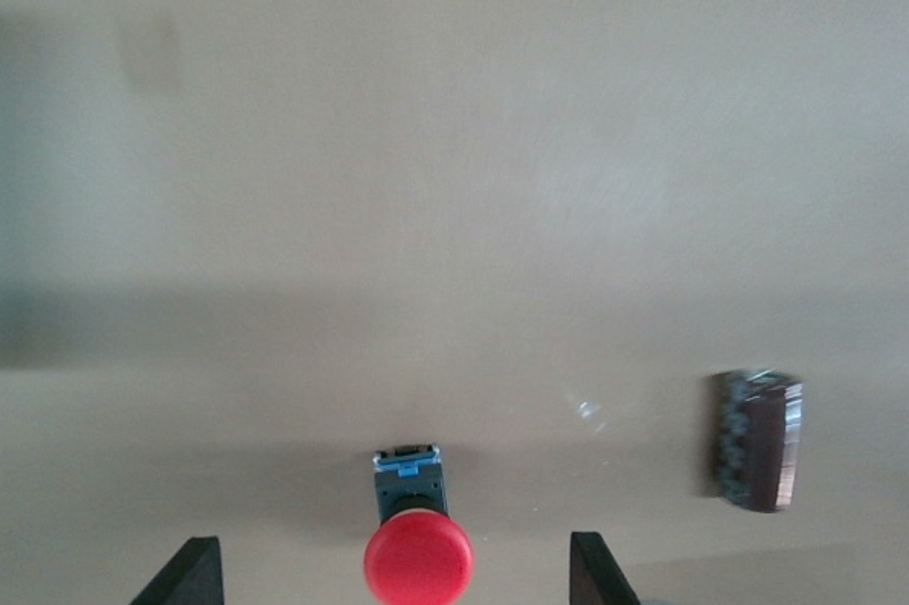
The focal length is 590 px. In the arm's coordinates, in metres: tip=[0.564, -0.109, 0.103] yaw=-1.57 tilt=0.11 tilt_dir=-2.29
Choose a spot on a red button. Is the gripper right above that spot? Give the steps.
Red button: pixel (420, 553)
Where the gripper would land: (394, 423)
Error right in the image: about 0.007 m
Error up in the image: about -0.022 m
Image right, in the arm's axes = (cos(yaw), sin(yaw)) = (cos(-1.57), sin(-1.57)) = (0.001, -1.000)
Image up, in the arm's axes = (-sin(yaw), cos(yaw)) = (1.000, 0.001)
Move = error right * image right + error up * image up = 0.007 * (0.001, -1.000) + (-0.022) * (1.000, 0.001) = (-0.022, -0.007) m
Goal = tip + move = (0.564, -0.109) + (-0.022, -0.007) = (0.542, -0.116) m
Length of the move = sqrt((-0.022)^2 + (-0.007)^2) = 0.023 m
Lined up (within 0.02 m)? 0.023 >= 0.02, so no
